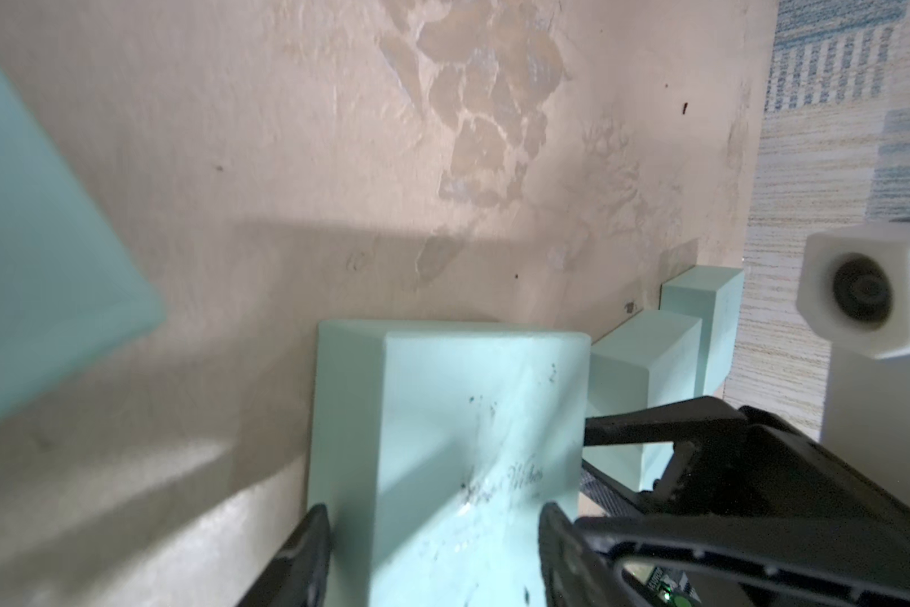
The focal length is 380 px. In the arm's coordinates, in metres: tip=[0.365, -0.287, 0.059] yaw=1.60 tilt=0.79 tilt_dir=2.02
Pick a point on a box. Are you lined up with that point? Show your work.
Box: at (460, 432)
Spot straight below the gripper: (438, 517)
Gap right in the picture ≈ 0.008 m
Gap up in the picture ≈ 0.019 m
Picture right, in the arm's axes = (cos(yaw), sin(yaw)) = (cos(1.60), sin(1.60)) = (-0.029, 1.000)
Picture up, in the arm's axes = (-sin(yaw), cos(yaw)) = (-1.000, -0.029)
Move = gap right * picture right + gap up * picture up = 0.008 * (-0.029, 1.000) + 0.019 * (-1.000, -0.029) = (-0.019, 0.007) m
Target = tip + move = (0.365, -0.287) + (-0.019, 0.007) = (0.346, -0.280) m
Distance to move = sqrt((-0.019)^2 + 0.007^2) = 0.02025 m
Lined up (within 0.02 m)? 0.02025 >= 0.02, so no
